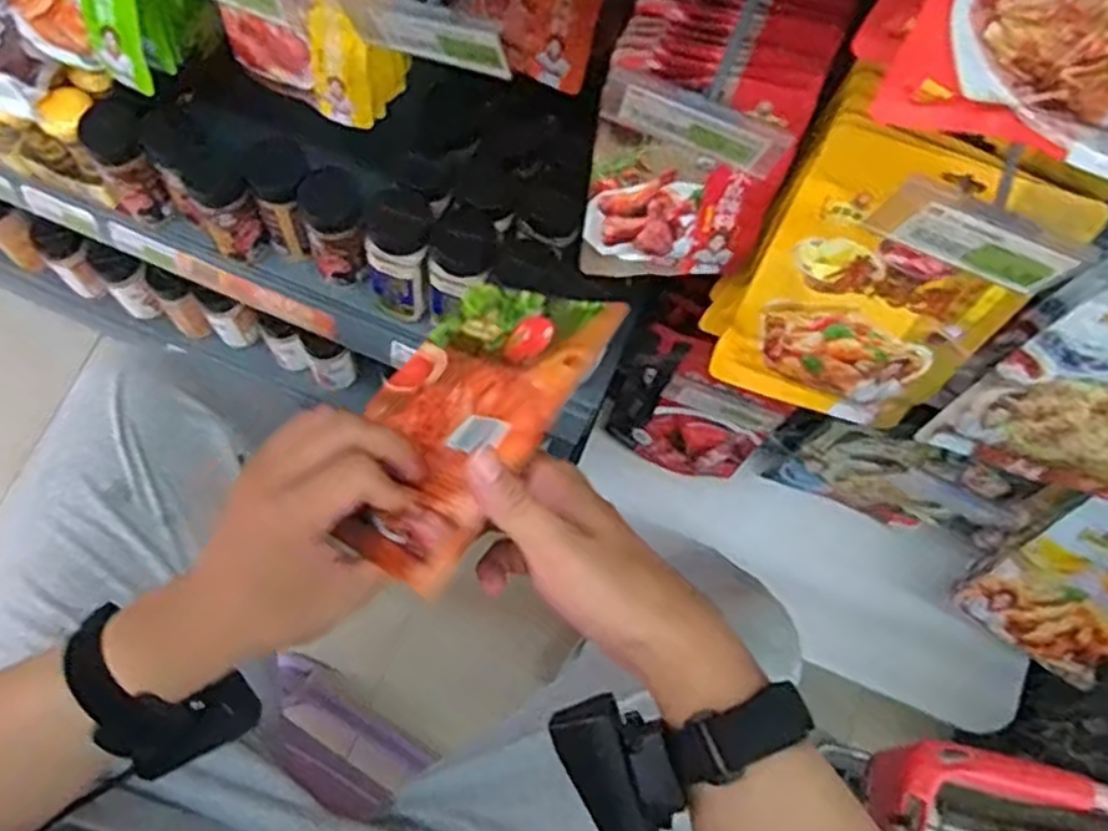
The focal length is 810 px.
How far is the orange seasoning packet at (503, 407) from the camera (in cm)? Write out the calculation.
Opposite edges: (582, 300), (392, 579)
Physical size ≈ 18.0 cm
Apparent size = √((582 - 392)² + (579 - 300)²) = 338 px
Depth = focal length × physical size / apparent size = 810 × 18.0 / 338 = 43.1 cm
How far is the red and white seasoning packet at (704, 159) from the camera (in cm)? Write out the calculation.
Opposite edges: (592, 158), (793, 158)
Physical size ≈ 13.7 cm
Apparent size = 793 - 592 = 201 px
Depth = focal length × physical size / apparent size = 810 × 13.7 / 201 = 55.2 cm
